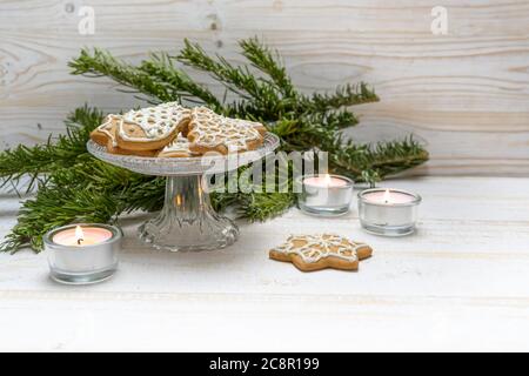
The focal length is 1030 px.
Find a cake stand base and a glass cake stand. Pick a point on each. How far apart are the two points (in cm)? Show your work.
Cake stand base: at (188, 220), depth ≈ 79.6 cm
Glass cake stand: at (186, 196), depth ≈ 79.5 cm
Offset in the image plane ≈ 1.8 cm
Depth offset = 79.6 − 79.5 = 0.1 cm
Distance = √(offset in the image plane² + depth offset²) = √(1.8² + 0.1²) = 1.8 cm
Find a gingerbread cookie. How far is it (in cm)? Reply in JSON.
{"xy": [321, 253], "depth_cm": 74.6}
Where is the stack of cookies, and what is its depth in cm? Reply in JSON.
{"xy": [176, 132], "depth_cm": 75.9}
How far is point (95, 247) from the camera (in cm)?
70.7
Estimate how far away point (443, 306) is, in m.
0.69
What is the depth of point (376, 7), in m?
0.97
